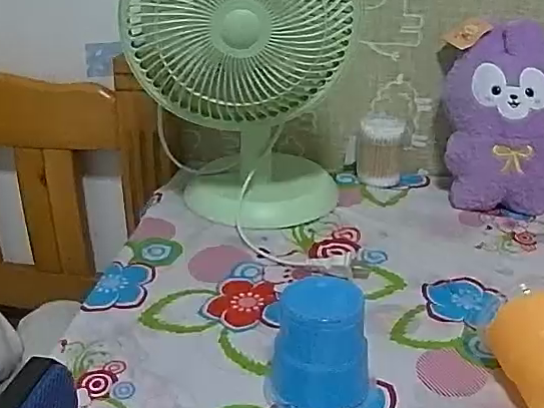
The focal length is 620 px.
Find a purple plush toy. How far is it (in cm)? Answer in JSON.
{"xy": [502, 90], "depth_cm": 66.3}
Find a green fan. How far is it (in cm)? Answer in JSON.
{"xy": [240, 4], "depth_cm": 50.4}
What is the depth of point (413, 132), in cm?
76.8
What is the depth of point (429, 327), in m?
0.487
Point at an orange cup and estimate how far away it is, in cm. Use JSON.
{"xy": [535, 339], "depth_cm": 38.8}
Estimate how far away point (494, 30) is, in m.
0.690
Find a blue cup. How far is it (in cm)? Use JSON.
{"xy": [319, 357], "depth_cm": 37.0}
